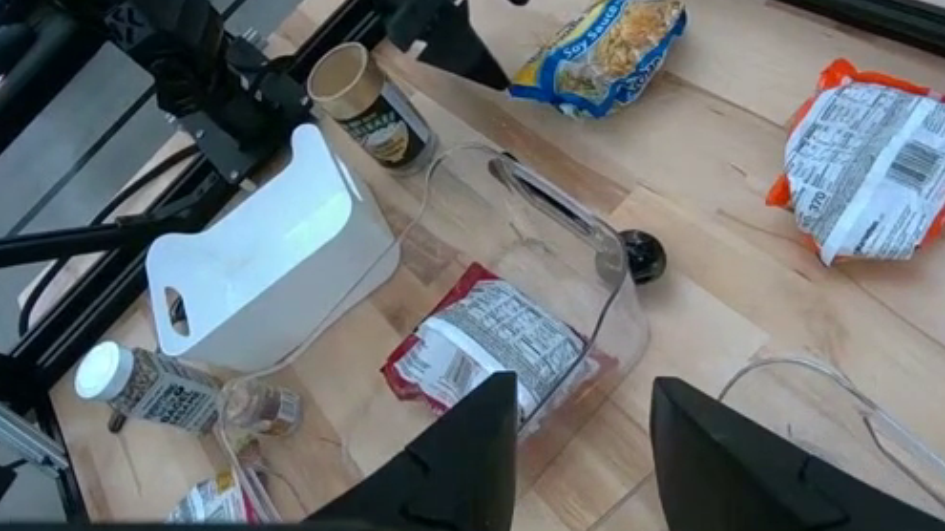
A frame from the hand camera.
what correction lines the end effector up with the orange packet? horizontal and vertical
I need it in centimeters. Round it. Tell me briefly.
=> It needs 21 centimeters right and 1 centimeter up.
How far does the hand have to reach forward to get level with the orange packet (centimeters)? Round it. Tell me briefly.
=> 28 centimeters from the fingertips.
